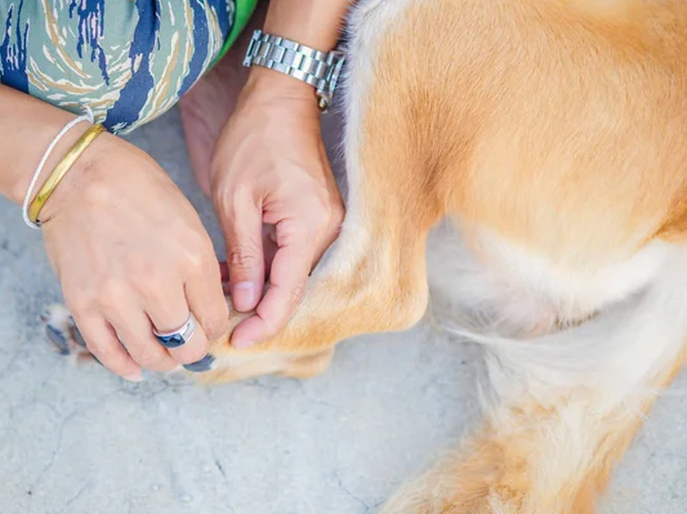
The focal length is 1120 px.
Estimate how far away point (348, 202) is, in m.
0.656
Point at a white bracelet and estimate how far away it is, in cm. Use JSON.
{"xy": [45, 160], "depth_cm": 55.5}
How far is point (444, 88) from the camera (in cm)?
62.2
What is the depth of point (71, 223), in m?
0.556
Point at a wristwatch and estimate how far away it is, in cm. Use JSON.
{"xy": [298, 63], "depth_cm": 64.3}
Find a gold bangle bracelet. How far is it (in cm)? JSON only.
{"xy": [62, 170], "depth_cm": 55.6}
